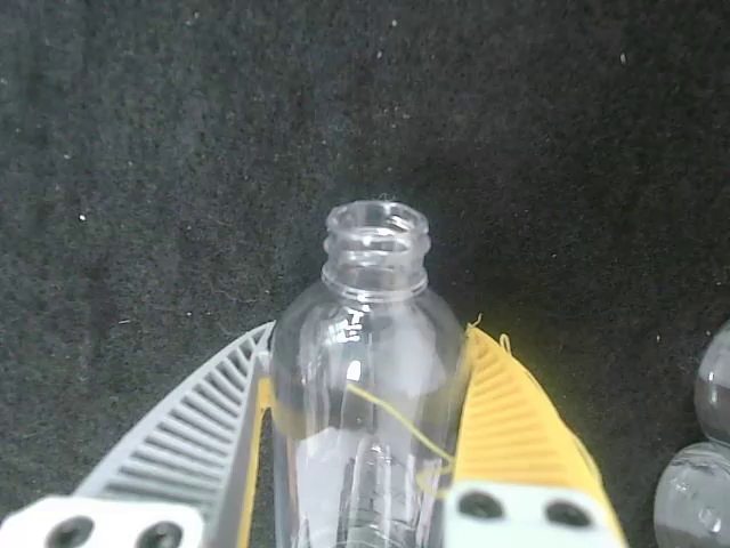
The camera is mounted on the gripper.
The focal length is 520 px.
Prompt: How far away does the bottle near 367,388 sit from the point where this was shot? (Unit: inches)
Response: 3.9 inches

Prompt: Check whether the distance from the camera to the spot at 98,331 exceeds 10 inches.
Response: no

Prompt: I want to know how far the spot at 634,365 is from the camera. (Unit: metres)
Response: 0.142 metres

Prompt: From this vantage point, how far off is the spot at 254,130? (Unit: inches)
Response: 4.7 inches

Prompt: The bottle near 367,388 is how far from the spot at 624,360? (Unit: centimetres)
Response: 8.2 centimetres

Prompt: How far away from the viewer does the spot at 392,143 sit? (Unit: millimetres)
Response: 120 millimetres

